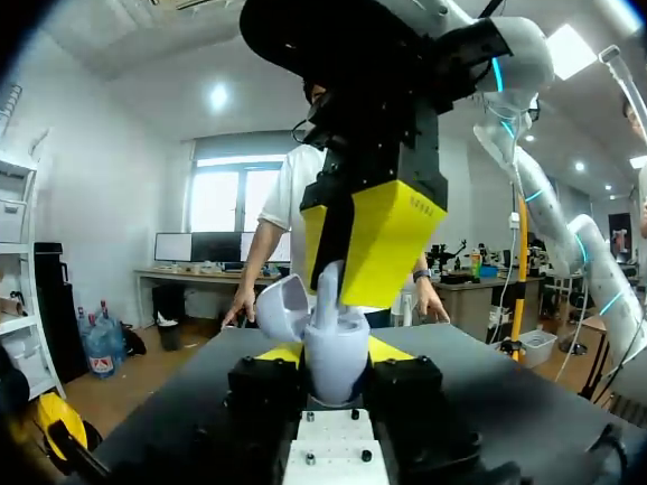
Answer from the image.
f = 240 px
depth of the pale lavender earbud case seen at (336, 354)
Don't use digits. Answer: Eight centimetres.
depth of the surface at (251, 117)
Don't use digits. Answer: Two hundred forty-nine centimetres.
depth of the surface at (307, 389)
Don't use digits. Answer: Eight centimetres.
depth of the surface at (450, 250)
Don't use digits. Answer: Two hundred sixty-eight centimetres.
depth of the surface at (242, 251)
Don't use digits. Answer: Two hundred forty-seven centimetres.
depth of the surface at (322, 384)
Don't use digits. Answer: Eight centimetres.
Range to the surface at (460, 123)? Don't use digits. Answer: Two hundred thirty-nine centimetres.
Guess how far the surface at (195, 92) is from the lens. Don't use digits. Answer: One hundred eighty-five centimetres.
